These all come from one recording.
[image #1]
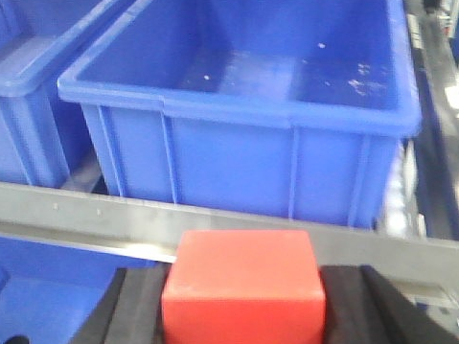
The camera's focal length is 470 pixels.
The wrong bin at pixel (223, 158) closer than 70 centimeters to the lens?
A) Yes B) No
A
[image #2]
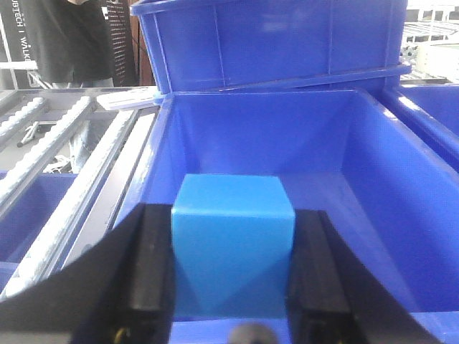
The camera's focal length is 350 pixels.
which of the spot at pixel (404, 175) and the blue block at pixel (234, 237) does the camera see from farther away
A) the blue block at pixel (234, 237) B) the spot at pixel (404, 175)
B
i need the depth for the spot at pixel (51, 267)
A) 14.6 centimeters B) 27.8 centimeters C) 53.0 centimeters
C
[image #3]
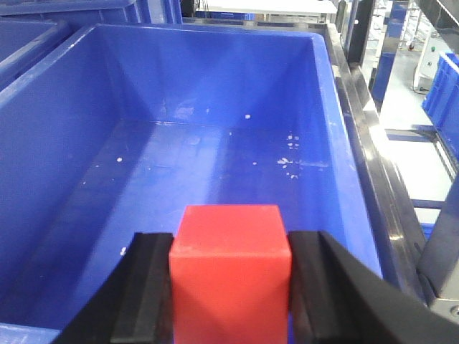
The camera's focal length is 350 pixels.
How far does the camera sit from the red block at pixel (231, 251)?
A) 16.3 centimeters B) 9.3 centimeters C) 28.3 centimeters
B
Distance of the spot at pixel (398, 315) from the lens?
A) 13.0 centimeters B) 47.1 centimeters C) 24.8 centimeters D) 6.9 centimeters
D
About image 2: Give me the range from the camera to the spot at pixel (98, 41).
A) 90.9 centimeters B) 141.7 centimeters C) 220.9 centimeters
B
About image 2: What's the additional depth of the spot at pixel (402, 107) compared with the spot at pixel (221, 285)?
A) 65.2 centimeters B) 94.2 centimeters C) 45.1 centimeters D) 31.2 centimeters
C
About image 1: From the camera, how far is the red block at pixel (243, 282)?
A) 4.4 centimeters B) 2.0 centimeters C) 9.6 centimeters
C
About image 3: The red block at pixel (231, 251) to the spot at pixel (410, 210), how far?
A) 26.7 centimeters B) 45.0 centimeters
B
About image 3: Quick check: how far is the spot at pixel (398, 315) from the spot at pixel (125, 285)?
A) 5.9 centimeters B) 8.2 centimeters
A
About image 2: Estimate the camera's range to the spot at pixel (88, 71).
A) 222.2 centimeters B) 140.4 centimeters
B
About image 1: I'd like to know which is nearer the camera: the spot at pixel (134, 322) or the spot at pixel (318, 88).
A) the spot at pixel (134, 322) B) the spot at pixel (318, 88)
A
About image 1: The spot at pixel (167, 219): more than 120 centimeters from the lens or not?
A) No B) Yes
A
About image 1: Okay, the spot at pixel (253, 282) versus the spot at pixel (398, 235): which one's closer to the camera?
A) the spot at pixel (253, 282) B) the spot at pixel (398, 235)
A
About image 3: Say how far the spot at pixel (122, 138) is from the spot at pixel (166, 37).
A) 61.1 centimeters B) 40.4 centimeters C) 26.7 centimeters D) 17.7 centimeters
D
